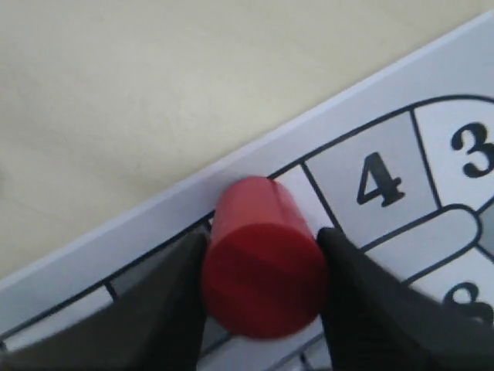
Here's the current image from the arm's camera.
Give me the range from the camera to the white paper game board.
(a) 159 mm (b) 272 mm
a
